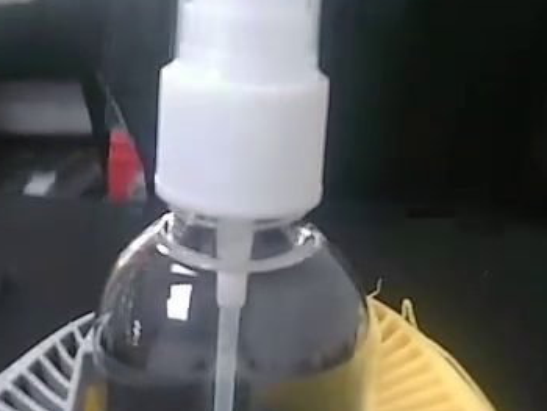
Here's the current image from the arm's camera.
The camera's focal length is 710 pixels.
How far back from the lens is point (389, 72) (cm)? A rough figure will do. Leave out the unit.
56
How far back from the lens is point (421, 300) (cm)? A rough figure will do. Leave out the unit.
40
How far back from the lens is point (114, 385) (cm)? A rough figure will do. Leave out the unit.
10
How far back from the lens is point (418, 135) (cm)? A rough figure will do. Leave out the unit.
58
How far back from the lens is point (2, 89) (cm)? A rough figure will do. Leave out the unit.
291
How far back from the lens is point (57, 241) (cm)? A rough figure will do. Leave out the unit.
50
